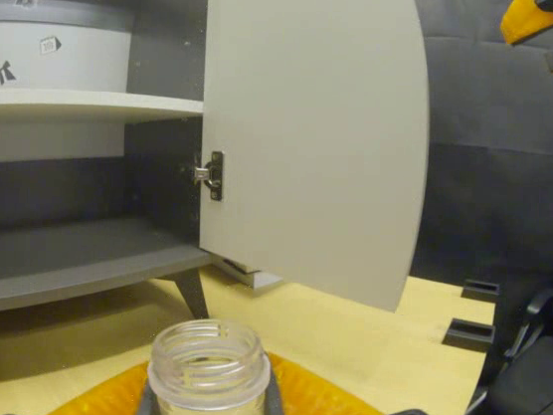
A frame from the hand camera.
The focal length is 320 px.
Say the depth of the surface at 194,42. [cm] 37.8cm.
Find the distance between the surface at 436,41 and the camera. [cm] 77.3cm.
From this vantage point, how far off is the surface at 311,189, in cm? 28.4cm.
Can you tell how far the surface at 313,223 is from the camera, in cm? 28.6cm.
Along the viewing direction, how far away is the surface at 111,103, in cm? 25.9cm.
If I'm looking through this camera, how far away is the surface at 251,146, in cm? 32.6cm.
